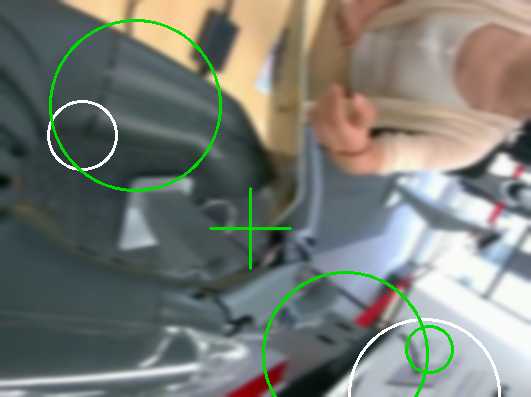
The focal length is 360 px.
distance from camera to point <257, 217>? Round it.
2.2 m from the camera.

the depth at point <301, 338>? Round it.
Point <301, 338> sits about 1.0 m away.

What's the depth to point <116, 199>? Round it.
Maybe 1.4 m.

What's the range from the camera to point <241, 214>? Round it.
Roughly 2.1 m.

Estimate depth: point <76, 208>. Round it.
Point <76, 208> sits about 1.3 m away.

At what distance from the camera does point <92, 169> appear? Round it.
Around 1.3 m.

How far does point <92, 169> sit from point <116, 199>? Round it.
My estimate is 0.2 m.

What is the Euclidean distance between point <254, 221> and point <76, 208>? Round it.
That's roughly 1.1 m.

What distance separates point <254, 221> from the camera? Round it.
I'd estimate 2.2 m.

